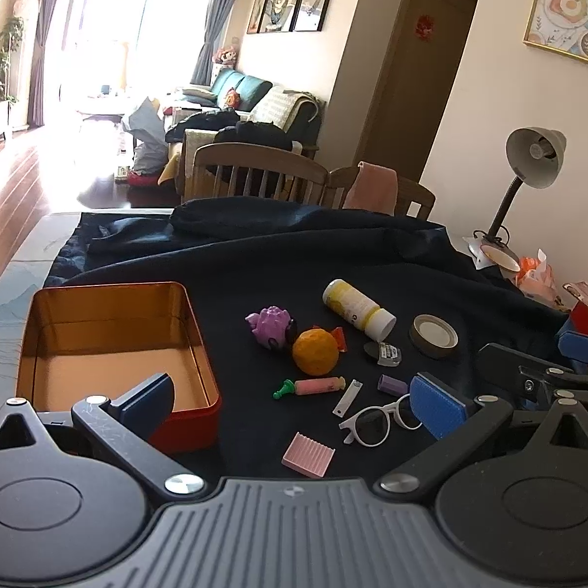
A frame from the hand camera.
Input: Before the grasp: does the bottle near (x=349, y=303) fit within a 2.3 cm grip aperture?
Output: no
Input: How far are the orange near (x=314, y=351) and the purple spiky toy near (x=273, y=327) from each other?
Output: 5.8 cm
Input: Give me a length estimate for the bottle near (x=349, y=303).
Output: 11.3 cm
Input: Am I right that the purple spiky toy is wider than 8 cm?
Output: no
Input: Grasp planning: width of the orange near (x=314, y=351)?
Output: 5.3 cm
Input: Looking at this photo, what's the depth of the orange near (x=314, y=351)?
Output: 41.2 cm
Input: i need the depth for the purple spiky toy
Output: 43.4 cm
